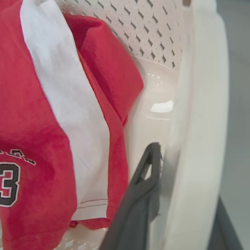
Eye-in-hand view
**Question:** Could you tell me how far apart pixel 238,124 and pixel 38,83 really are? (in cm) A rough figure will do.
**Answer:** 18 centimetres

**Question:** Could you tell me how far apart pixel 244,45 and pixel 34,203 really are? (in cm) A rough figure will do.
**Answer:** 24 centimetres

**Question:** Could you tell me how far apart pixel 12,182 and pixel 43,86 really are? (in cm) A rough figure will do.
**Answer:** 8 centimetres

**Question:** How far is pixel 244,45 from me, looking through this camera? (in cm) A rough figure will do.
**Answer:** 22 centimetres

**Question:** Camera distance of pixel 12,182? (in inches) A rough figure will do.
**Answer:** 7 inches

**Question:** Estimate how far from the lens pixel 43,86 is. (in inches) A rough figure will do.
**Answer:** 7 inches

